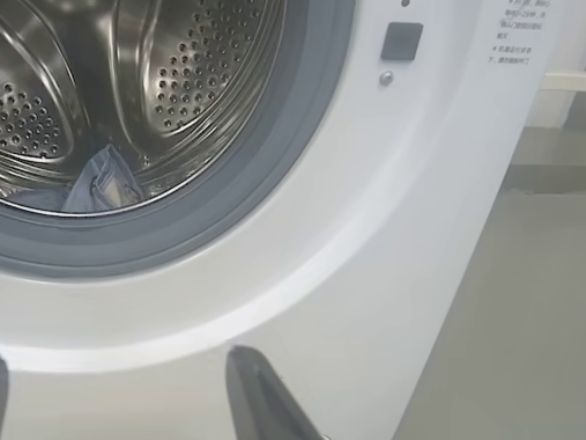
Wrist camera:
> Out of the spot at column 286, row 261 and the spot at column 329, row 15, which is closer in?
spot at column 329, row 15
> Out of the spot at column 583, row 283 and the spot at column 250, row 118, which is closer in?
spot at column 250, row 118
> Out of the spot at column 340, row 405 and the spot at column 491, row 134, which is closer in?
spot at column 491, row 134
> What distance separates the spot at column 15, row 341 from the camera? Use centimetres. Leave out the unit.
38.1
> Tell me how far it is between the spot at column 340, row 405 and the spot at column 250, row 118. Use centimetres. Leave out the unit.
25.8
